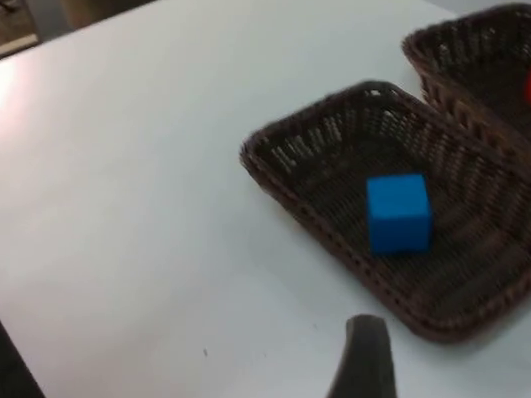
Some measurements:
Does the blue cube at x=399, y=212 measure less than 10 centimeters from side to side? Yes.
